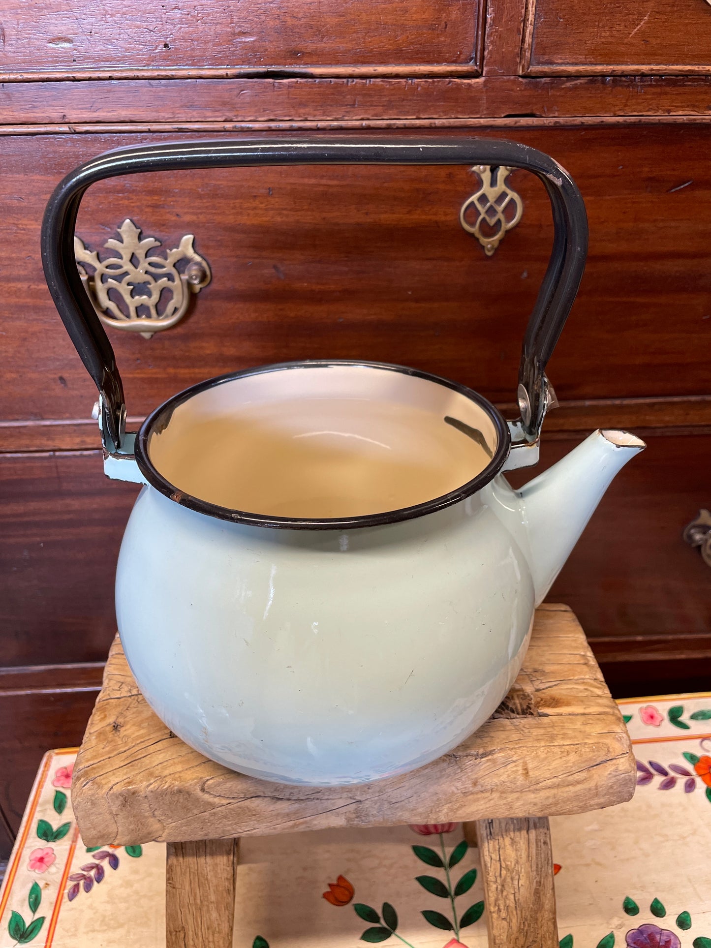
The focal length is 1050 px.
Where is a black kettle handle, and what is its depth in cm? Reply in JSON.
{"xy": [315, 155], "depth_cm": 41.8}
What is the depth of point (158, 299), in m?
0.592
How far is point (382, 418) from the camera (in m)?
0.562
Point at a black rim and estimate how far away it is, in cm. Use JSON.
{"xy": [320, 524], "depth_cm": 41.3}
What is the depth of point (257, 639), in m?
0.424
